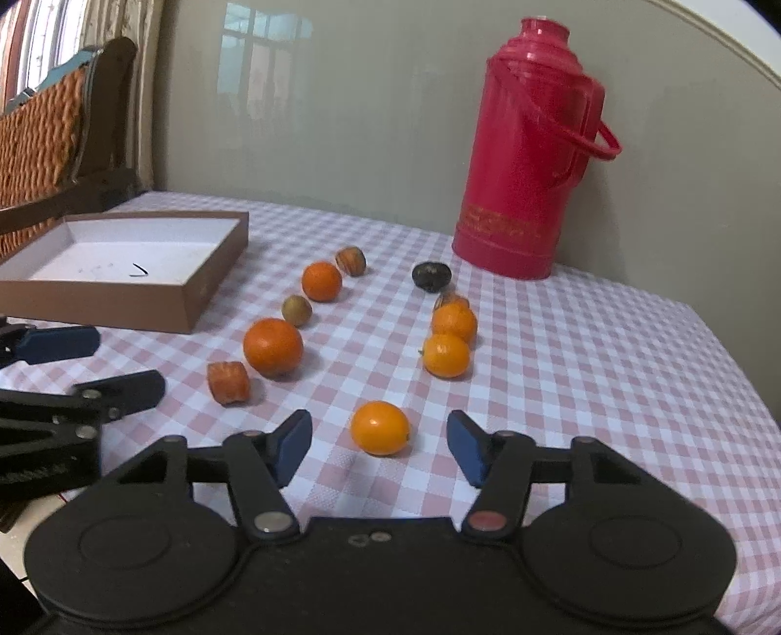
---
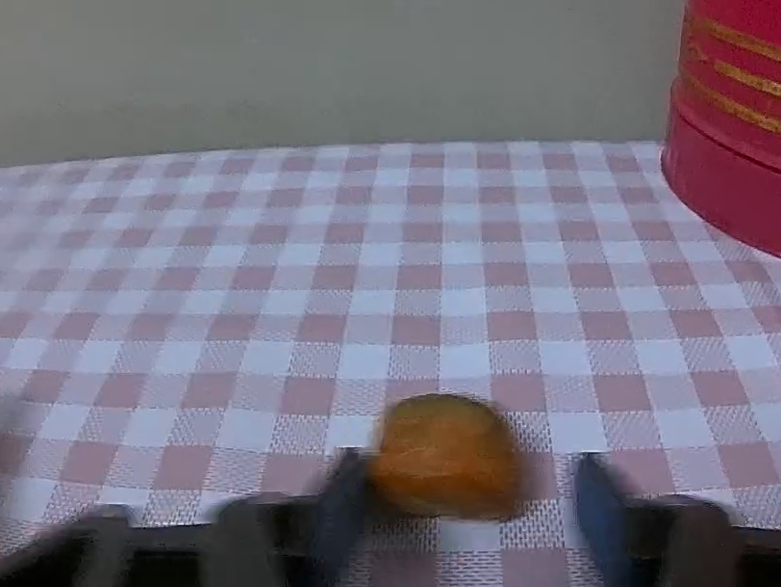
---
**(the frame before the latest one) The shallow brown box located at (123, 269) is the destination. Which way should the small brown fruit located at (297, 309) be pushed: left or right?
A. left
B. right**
A

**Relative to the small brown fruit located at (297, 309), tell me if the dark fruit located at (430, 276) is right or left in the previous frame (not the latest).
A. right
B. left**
A

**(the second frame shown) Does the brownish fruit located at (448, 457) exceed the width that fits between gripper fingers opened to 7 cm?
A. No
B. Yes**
A

